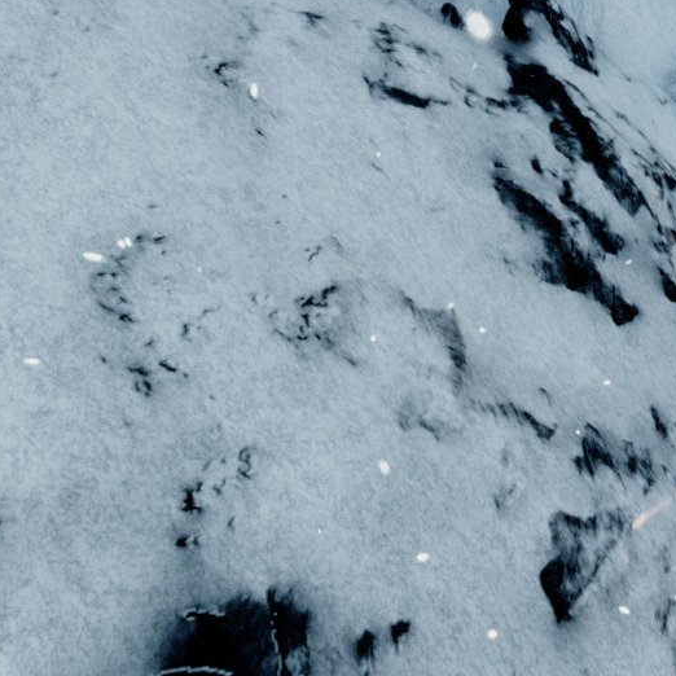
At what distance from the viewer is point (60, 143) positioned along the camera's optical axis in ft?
10.9

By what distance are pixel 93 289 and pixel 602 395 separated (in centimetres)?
550

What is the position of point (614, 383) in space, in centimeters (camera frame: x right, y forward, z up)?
(343, 532, -58)

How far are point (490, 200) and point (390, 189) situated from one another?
61.9 inches

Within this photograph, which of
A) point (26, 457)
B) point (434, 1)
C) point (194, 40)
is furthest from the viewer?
point (434, 1)

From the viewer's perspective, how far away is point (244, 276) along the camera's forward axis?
11.5ft

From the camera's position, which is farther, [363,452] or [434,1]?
[434,1]

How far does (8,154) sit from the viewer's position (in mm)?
3093

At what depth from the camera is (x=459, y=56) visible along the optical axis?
6797mm

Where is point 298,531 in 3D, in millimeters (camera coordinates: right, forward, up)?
(-281, 2868, -1357)

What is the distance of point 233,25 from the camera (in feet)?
15.9

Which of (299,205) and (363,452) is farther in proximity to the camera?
(299,205)

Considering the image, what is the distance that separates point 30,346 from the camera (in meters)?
2.65

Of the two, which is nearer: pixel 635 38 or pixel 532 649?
pixel 532 649

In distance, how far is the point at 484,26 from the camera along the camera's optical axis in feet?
24.4

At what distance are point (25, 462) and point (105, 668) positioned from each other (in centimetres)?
126

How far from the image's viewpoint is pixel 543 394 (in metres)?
4.62

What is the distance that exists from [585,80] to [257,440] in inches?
365

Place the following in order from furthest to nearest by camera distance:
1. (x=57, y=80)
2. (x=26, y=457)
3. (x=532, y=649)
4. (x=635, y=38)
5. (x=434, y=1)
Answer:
(x=635, y=38)
(x=434, y=1)
(x=57, y=80)
(x=532, y=649)
(x=26, y=457)

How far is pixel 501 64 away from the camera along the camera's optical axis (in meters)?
7.19

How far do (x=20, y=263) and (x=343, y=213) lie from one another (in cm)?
288

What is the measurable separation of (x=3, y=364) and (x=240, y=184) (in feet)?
8.09

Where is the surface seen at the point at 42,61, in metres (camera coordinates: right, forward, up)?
(-2.58, 3.53, 2.41)
